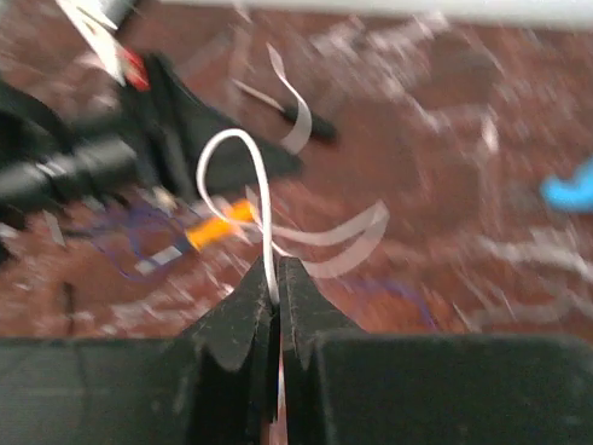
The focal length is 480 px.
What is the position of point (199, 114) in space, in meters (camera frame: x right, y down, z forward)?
(-0.061, -0.069, 0.296)

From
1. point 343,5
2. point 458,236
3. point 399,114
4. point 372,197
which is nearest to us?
point 458,236

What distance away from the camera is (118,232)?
1.662 ft

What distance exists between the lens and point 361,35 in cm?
55.3

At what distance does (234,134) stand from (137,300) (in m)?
0.25

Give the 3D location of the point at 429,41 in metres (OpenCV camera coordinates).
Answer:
(0.150, -0.204, 0.530)

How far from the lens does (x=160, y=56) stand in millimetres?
286

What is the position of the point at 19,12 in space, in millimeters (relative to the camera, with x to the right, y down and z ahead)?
(-426, -323, 700)

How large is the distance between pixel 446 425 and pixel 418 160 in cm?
46.2

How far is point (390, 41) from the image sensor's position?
541 mm

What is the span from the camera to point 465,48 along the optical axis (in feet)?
1.70

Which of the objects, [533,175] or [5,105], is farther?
[533,175]

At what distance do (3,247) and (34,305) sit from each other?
24.2cm

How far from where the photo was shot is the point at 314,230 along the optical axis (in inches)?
18.32

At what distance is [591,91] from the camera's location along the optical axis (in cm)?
46.9

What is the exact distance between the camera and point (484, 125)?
0.48 metres

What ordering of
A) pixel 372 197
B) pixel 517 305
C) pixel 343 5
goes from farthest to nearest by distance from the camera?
pixel 343 5
pixel 372 197
pixel 517 305

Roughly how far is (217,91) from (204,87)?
1.9 centimetres

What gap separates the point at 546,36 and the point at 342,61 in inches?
8.58

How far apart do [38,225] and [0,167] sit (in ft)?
0.96

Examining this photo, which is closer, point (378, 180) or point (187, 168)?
point (187, 168)

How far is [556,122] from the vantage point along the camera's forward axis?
18.23 inches

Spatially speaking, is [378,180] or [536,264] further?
[378,180]
